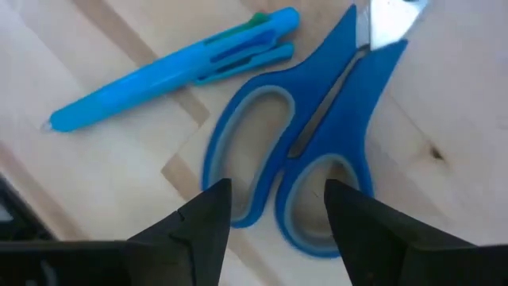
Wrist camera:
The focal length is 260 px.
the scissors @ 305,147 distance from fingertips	2.1 cm
